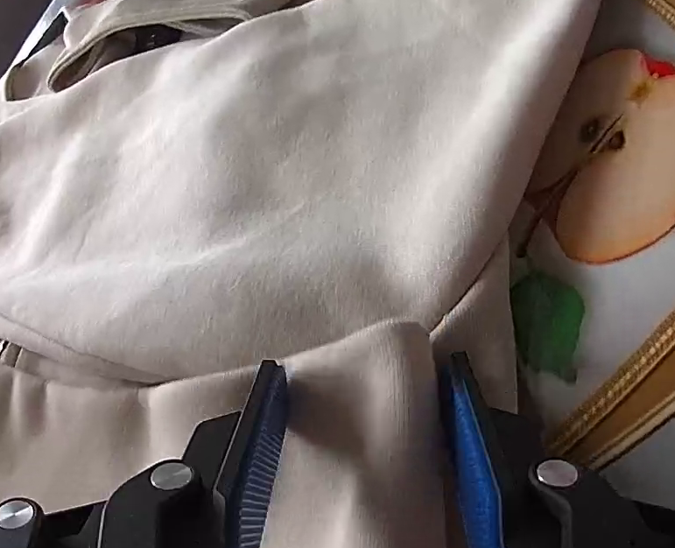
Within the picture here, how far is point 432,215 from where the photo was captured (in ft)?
0.44

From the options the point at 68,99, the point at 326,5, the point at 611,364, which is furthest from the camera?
the point at 68,99

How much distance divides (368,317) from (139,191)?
0.424 feet

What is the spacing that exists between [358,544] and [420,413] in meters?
0.03

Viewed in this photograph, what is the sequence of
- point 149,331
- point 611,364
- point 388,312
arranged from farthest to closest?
1. point 149,331
2. point 388,312
3. point 611,364

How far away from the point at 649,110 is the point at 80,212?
23.5 cm

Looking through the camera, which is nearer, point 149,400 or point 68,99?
point 149,400

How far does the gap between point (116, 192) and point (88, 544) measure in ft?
0.61

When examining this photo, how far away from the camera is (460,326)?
0.402 ft

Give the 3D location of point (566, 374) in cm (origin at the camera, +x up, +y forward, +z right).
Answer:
(-2.4, 11.6, 5.3)

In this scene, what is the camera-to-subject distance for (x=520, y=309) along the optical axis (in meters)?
0.13

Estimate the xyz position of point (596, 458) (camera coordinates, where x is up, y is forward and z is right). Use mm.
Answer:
(-42, 105, 57)

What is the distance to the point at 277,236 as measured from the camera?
0.519 ft

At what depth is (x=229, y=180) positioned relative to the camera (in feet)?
0.59

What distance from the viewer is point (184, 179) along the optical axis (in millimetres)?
195

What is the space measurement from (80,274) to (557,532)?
18.3 centimetres

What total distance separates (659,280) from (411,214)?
0.07m

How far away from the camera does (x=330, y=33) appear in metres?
0.19

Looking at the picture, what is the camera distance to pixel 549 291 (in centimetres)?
12.6

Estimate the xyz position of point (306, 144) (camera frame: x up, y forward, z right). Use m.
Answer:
(0.043, 0.173, -0.010)

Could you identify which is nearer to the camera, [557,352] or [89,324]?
[557,352]

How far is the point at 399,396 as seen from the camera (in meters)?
0.11
